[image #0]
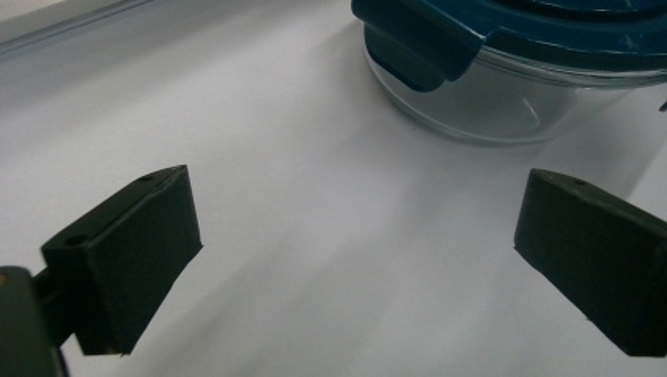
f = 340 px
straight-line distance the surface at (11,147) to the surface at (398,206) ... 16.7 cm
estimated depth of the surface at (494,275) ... 13.0 cm
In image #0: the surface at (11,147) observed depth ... 14.5 cm
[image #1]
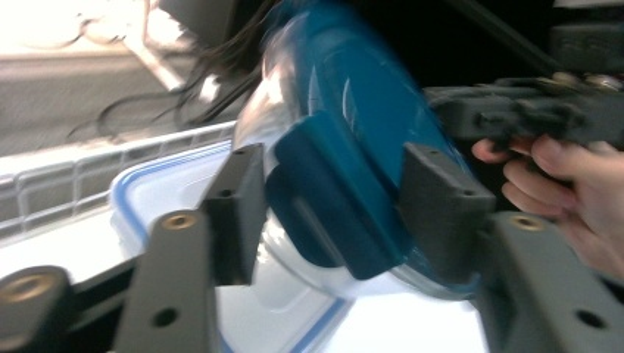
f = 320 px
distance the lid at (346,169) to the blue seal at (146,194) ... 10.6 cm
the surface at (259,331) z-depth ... 14.1 cm
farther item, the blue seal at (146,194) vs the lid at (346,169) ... the blue seal
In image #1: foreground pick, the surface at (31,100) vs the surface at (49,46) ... the surface at (31,100)
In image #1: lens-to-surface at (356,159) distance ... 12.0 cm
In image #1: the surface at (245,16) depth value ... 159.2 cm
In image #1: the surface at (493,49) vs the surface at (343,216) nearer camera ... the surface at (343,216)
